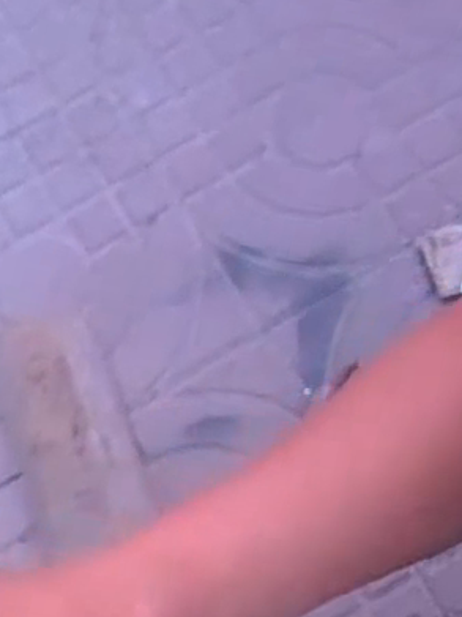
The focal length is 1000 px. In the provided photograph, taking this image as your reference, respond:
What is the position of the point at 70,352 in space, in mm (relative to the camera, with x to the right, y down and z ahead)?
(-133, 38, 835)

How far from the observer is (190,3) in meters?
1.052

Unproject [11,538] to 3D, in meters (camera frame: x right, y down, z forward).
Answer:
(-0.184, 0.193, 0.829)

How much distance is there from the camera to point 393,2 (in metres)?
1.028

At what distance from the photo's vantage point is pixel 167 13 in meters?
1.042

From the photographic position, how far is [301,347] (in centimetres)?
87.9

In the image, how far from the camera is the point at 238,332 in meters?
0.897

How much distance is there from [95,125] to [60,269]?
15.0 cm

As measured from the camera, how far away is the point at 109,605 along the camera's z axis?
1.068ft

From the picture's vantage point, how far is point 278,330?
892mm

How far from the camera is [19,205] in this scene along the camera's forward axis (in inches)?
37.87

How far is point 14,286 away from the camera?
93.4cm

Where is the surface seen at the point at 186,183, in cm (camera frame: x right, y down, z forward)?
(-4.0, -11.3, 95.1)
